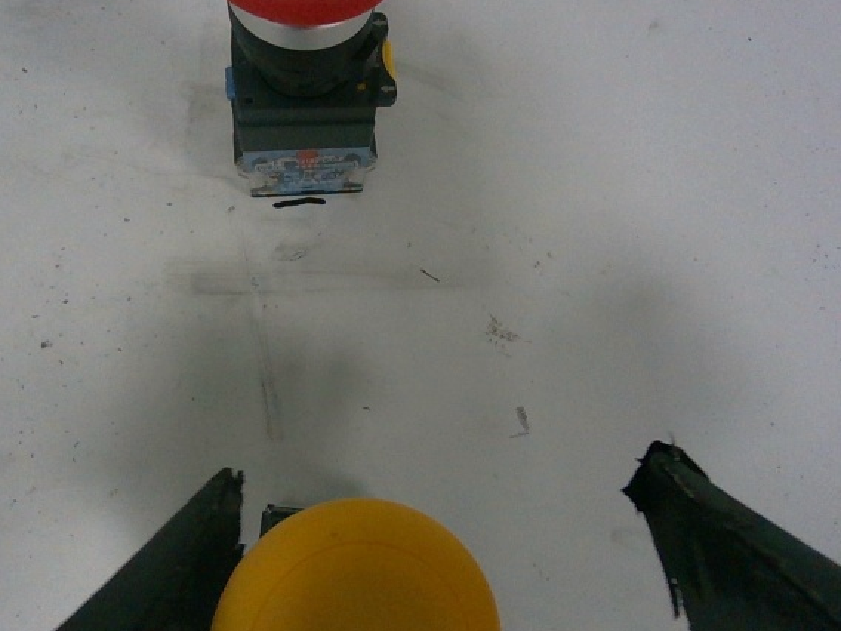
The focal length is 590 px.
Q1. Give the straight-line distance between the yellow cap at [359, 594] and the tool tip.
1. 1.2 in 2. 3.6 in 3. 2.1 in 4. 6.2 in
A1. 1

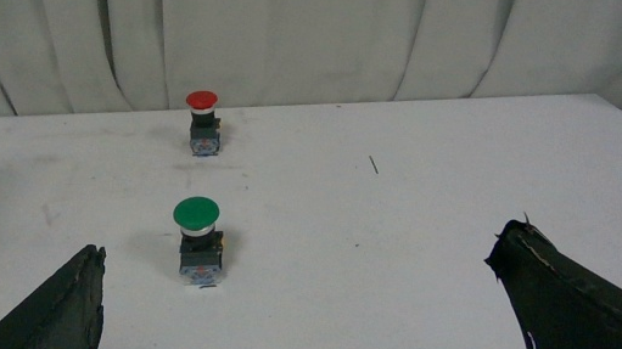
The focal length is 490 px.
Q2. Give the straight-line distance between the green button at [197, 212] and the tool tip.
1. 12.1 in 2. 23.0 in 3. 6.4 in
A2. 1

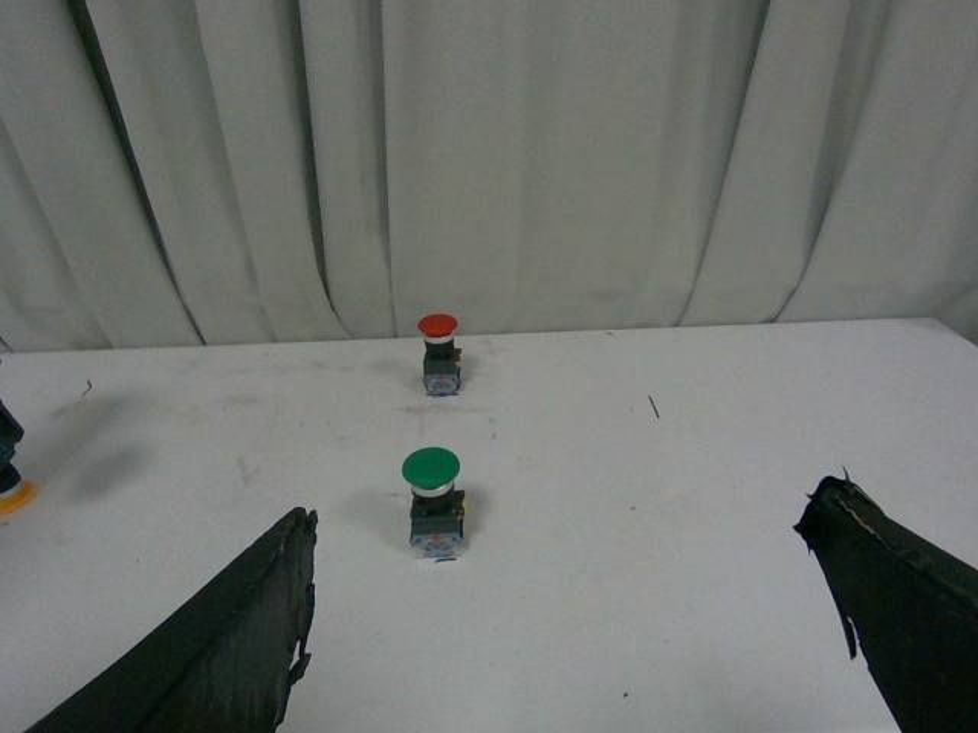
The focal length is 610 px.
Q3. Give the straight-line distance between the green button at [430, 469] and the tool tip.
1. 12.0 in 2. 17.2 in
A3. 1

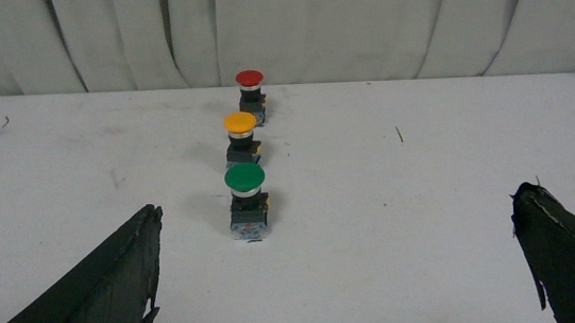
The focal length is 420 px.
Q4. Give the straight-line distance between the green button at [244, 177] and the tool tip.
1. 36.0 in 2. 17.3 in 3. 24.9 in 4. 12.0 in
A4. 4

